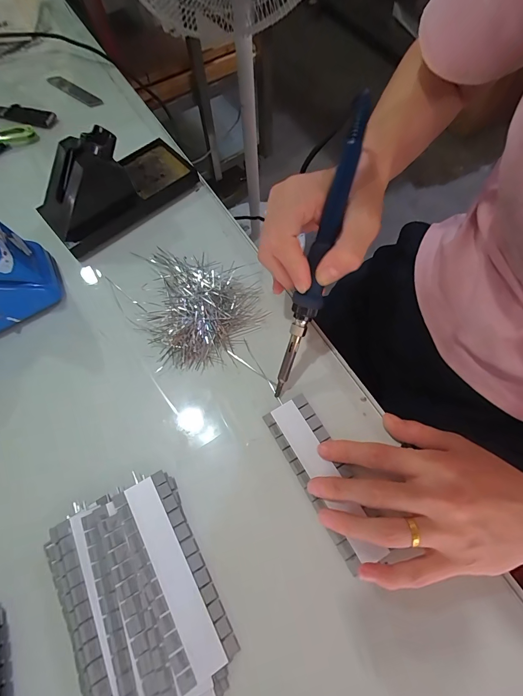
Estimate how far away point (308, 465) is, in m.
0.249
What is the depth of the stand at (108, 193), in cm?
34.2
